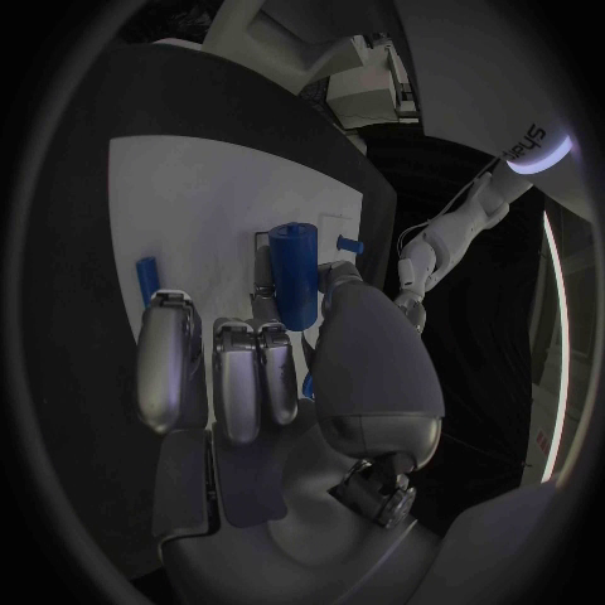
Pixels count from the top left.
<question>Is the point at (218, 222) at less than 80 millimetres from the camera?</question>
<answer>no</answer>
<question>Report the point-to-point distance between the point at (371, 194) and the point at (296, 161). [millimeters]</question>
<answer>~247 millimetres</answer>
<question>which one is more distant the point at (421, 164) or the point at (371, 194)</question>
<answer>the point at (421, 164)</answer>
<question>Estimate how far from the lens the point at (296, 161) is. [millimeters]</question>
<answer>~176 millimetres</answer>
